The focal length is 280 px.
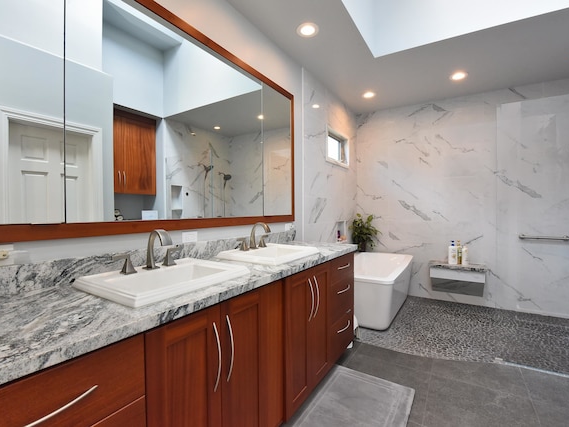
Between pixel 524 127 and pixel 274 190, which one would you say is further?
pixel 524 127

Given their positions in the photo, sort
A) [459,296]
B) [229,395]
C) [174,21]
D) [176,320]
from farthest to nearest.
[459,296], [174,21], [229,395], [176,320]

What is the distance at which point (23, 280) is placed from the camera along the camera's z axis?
104 cm

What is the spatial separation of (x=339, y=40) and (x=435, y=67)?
113 cm

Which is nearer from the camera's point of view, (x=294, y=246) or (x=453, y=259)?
(x=294, y=246)

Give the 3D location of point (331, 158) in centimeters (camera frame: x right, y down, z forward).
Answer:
(57, -66, 331)

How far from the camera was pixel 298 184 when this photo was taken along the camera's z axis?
2665 millimetres

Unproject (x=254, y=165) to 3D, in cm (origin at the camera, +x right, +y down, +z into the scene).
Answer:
(-24, -38, 222)

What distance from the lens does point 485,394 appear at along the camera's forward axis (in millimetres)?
1798

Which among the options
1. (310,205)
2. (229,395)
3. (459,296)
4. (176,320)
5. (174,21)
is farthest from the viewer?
(459,296)

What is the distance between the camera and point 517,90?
10.3ft

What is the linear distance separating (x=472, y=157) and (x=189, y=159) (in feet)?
11.1

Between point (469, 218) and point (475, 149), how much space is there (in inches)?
33.6

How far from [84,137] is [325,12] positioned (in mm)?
1769

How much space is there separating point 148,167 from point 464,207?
140 inches

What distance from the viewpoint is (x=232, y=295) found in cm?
109

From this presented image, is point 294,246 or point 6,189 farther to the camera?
point 294,246

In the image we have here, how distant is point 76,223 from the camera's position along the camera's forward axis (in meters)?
1.20

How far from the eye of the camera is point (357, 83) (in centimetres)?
312

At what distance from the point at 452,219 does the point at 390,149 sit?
1.24m

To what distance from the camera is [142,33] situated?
146 centimetres

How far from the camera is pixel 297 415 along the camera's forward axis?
164 cm

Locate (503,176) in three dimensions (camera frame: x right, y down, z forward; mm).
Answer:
(2582, -437, 3198)
